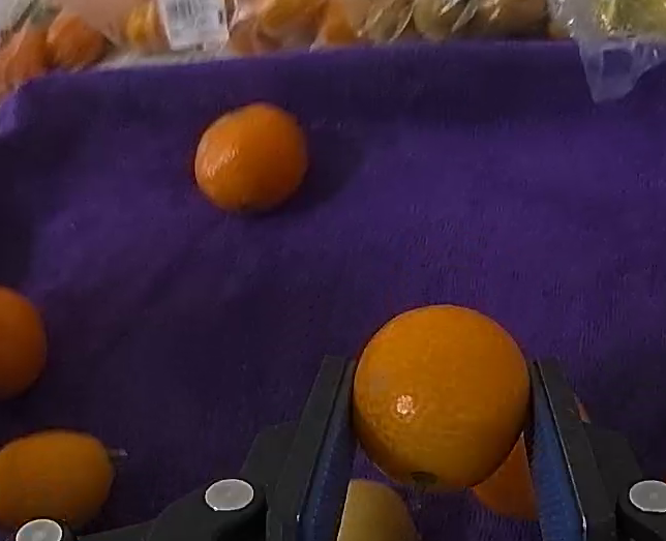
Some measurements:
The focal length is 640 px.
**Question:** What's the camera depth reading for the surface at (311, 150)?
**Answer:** Somewhere near 9.9 in.

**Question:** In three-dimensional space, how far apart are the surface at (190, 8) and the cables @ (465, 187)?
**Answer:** I can't see the cables here.

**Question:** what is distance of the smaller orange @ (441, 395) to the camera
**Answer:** The smaller orange @ (441, 395) sits about 4.0 in away.

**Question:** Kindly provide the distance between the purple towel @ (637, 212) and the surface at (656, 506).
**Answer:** I get 5.5 in.

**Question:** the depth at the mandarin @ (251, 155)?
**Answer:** About 8.7 in.

